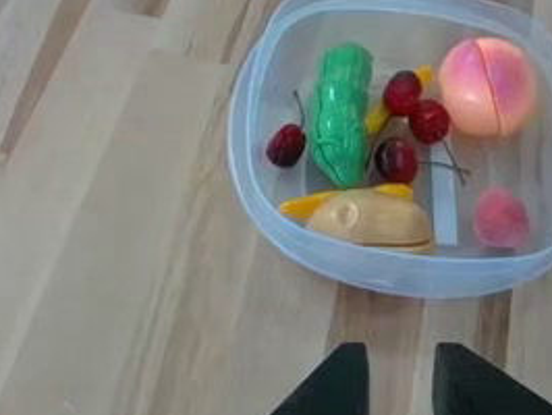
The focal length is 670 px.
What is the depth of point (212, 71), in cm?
37.9
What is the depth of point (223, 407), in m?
0.30
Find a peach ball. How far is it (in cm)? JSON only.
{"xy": [486, 71], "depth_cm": 34.1}
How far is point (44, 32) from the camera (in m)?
0.38
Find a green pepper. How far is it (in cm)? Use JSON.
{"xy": [339, 100], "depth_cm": 33.7}
